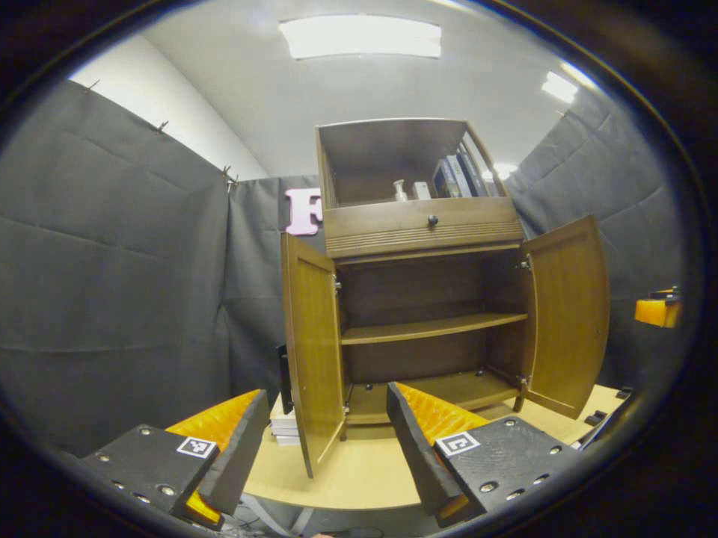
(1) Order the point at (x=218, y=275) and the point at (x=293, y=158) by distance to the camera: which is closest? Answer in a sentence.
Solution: Looking at the point at (x=218, y=275) and the point at (x=293, y=158), what sits nearer the lens is the point at (x=218, y=275).
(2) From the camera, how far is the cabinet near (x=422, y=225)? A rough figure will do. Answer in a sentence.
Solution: Measured from the camera, the cabinet near (x=422, y=225) is 667 millimeters away.
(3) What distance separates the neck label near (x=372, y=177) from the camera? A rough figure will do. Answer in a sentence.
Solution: I'd need a view that shows the neck label, and this one doesn't.
